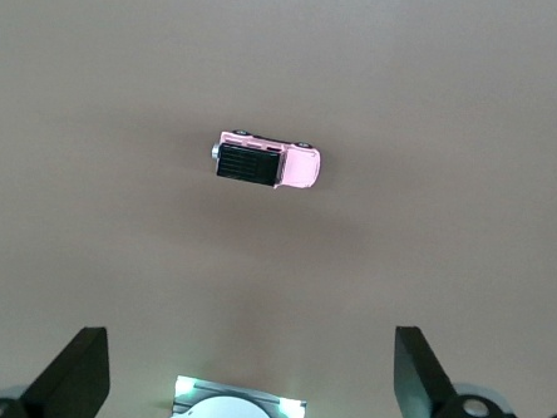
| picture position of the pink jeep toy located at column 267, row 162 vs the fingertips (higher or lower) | higher |
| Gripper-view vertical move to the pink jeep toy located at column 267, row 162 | up |
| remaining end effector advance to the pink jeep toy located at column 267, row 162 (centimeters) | 41.2 |
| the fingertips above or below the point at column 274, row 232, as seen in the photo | below |
